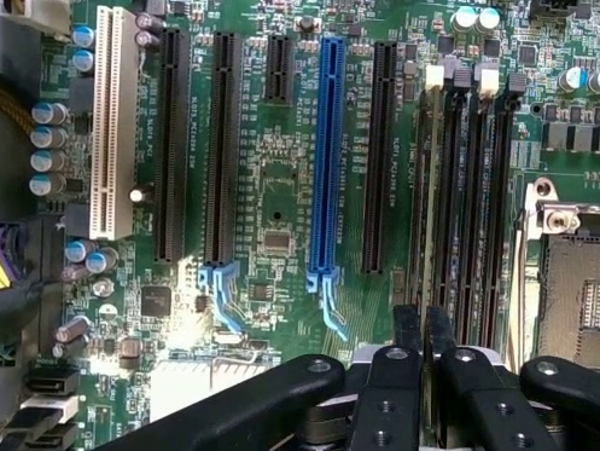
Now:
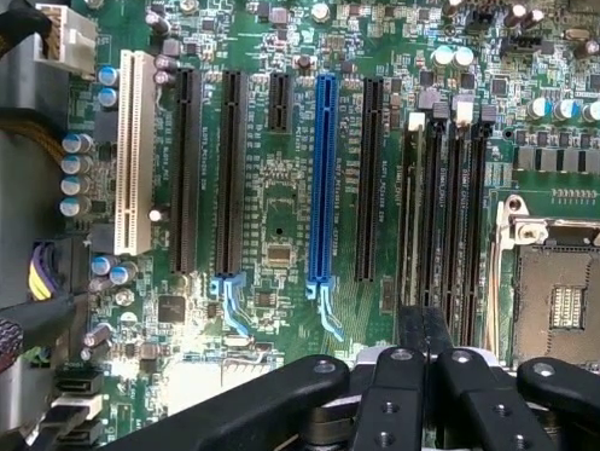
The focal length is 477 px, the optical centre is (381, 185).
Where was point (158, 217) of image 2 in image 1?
[140, 197]
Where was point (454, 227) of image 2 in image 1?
[474, 213]
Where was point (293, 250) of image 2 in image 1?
[293, 237]
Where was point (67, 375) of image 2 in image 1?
[38, 373]
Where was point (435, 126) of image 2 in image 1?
[455, 97]
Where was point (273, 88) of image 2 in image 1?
[271, 53]
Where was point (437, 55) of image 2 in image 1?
[458, 16]
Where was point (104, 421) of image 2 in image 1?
[80, 424]
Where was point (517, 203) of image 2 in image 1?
[545, 187]
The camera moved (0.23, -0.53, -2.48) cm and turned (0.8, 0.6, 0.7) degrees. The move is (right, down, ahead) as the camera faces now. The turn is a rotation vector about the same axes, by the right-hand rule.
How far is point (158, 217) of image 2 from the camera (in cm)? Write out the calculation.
In image 1: (140, 197)
Lens distortion: small
Corrected for the turn = (140, 197) rotated by (-0.8, -0.6, -0.7) degrees = (134, 207)
Shift in x = 134 - 158 = -24 px
Pixels from centre = 134 - 381 = -247 px
Depth = (focal length × move right - pixels from centre × move ahead) / shift = (477 × 0.23 - (-247) × (-2.48)) / (-24) = (109.71 - 612.56) / (-24) = -502.85 / (-24) = 21.0 cm
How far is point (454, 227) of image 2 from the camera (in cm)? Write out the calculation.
In image 1: (474, 213)
Lens distortion: small
Corrected for the turn = (474, 213) rotated by (-0.8, -0.6, -0.7) degrees = (469, 219)
Shift in x = 469 - 454 = 15 px
Pixels from centre = 469 - 381 = 88 px
Depth = (focal length × move right - pixels from centre × move ahead) / shift = (477 × 0.23 - 88 × (-2.48)) / 15 = (109.71 - (-218.24)) / 15 = 327.95 / 15 = 21.9 cm
